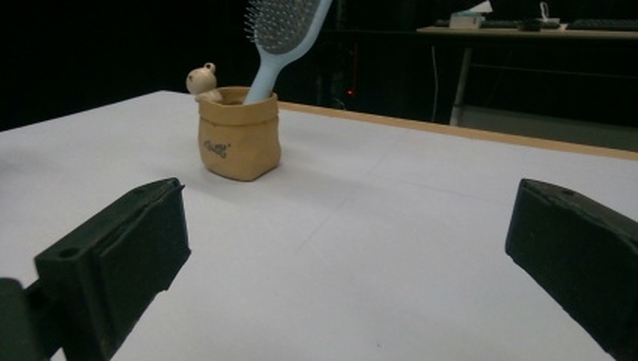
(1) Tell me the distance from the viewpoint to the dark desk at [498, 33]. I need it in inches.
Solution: about 38in
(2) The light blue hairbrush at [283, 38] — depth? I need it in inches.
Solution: about 12in
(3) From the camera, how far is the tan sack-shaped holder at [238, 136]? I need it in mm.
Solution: about 301mm
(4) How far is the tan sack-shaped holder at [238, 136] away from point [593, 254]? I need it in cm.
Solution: about 27cm
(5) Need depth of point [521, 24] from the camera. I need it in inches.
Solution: about 45in
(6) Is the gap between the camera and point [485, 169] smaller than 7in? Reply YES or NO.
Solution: NO
